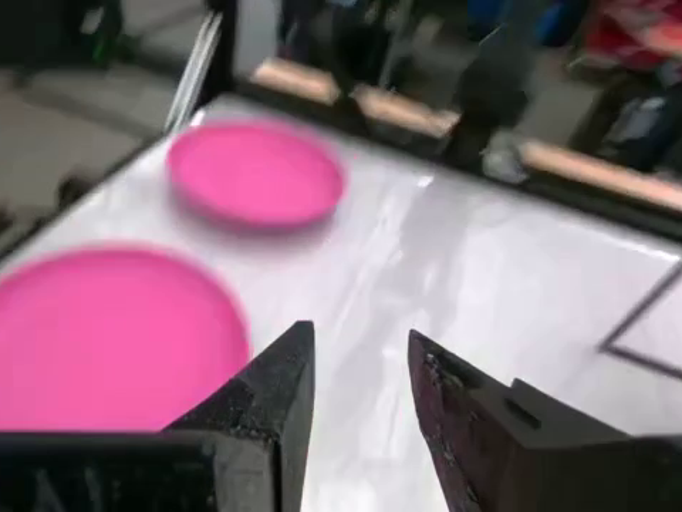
1. Relative to my fingertips, how far to the side is the pink plates near (88, 334)?
A) left 17 cm
B) right 17 cm
A
2. How far in front of the tool tip does the pink plates near (88, 334) sit along the approach axis, ignoring sideways offset?
A) 20 cm
B) 13 cm
A
